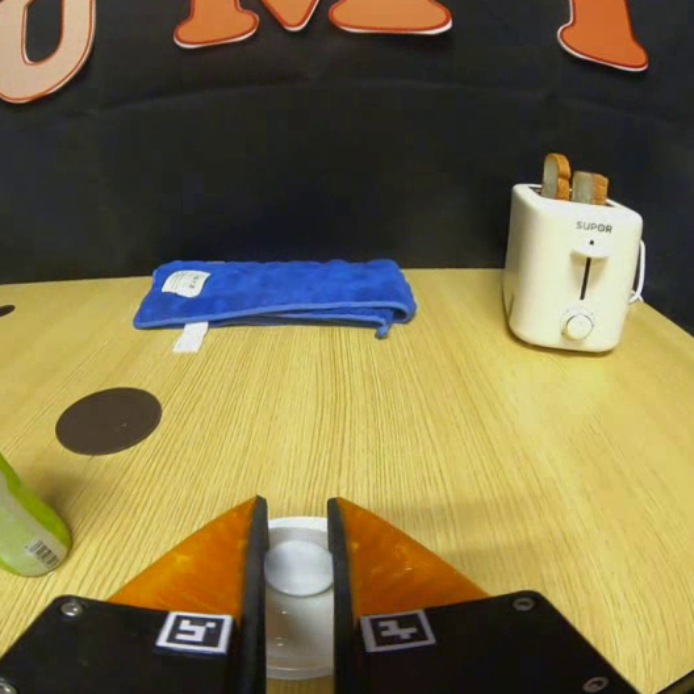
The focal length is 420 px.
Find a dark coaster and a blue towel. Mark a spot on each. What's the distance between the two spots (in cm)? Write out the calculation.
Dark coaster: pixel (104, 425), depth ≈ 32.5 cm
Blue towel: pixel (226, 293), depth ≈ 54.4 cm
Difference across the image ≈ 15.9 cm
Depth difference = 54.4 - 32.5 = 21.9 cm
Straight-line distance = sqrt(difference across the image^2 + depth difference^2) = sqrt(15.9^2 + 21.9^2) = 27.1 cm
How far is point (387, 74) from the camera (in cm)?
46.6
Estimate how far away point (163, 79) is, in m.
0.498
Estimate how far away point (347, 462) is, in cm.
27.8
